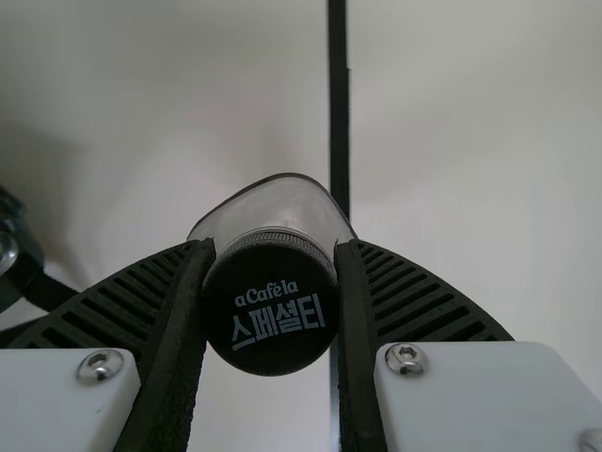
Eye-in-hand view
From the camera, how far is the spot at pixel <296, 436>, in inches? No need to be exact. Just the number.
13

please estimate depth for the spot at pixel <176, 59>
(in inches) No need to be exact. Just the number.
13

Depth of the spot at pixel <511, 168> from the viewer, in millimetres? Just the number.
330

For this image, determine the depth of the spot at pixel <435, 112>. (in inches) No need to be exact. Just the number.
13

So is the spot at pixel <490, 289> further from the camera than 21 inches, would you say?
No

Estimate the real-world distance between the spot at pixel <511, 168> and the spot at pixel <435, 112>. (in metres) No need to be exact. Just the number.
0.08

